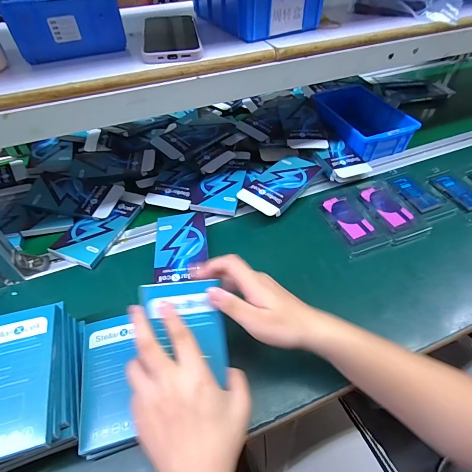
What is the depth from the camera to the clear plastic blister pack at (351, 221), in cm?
50.1
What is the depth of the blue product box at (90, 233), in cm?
50.2
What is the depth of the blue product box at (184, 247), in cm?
47.2
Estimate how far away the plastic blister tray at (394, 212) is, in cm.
51.8
